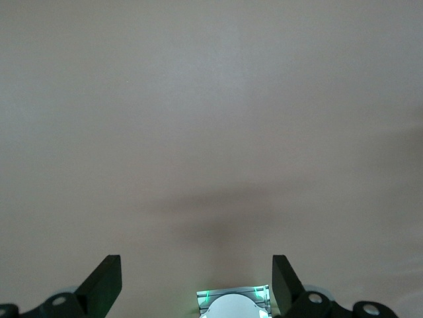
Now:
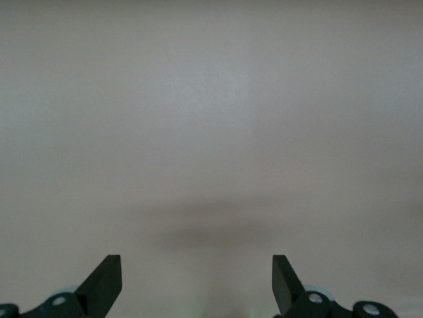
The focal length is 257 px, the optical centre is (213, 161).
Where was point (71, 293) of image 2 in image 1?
on the gripper
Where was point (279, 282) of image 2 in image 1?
on the gripper
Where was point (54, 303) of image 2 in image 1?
on the gripper
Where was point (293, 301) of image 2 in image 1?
on the gripper
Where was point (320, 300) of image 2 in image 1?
on the gripper
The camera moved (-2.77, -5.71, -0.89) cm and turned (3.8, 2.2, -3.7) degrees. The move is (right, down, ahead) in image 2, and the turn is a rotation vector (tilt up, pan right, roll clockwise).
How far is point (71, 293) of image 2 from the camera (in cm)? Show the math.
Match in image 1: it moves with the camera, so can't triangulate
Depth by eye ~ 11.1 cm
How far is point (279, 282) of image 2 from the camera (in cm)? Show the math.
Match in image 1: it moves with the camera, so can't triangulate
Depth by eye ~ 13.1 cm
